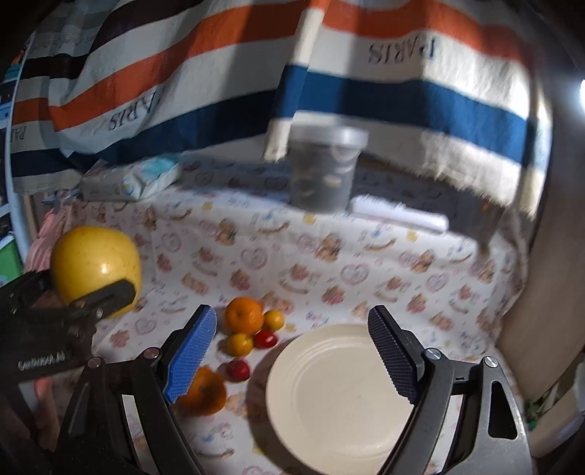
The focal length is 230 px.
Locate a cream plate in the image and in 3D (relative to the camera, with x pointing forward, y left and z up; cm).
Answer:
[329, 383], at (20.6, -3.9, -14.7)

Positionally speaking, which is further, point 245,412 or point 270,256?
point 270,256

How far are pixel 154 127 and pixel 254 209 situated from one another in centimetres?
20.2

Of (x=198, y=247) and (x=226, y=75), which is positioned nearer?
(x=226, y=75)

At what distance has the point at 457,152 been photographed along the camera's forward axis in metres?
0.18

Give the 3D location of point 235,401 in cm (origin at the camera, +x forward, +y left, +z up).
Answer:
(18.2, 5.8, -15.7)

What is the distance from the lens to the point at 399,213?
0.858ft

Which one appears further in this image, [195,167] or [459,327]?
[195,167]

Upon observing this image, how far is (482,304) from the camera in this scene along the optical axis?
250mm

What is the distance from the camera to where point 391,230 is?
0.26 m

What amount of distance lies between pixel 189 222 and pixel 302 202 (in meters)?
0.15

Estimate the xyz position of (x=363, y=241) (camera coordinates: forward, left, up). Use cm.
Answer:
(26.2, -8.6, 0.6)

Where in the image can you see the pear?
(95, 263)

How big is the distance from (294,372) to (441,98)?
0.34 metres

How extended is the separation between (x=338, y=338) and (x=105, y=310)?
0.24 m

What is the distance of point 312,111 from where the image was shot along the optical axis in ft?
0.90

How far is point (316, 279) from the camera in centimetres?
29.1

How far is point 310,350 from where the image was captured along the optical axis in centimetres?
23.7

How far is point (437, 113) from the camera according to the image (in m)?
0.18
